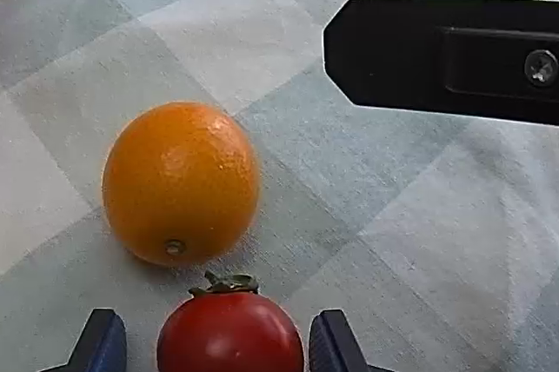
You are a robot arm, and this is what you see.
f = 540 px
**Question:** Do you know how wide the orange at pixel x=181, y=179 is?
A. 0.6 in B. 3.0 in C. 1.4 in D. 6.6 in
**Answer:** C.

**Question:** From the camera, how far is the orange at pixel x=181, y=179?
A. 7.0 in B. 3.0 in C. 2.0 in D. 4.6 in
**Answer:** D.

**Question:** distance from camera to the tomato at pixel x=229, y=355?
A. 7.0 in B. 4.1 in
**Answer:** B.

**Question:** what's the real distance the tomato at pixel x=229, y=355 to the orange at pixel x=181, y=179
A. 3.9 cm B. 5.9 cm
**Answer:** A.

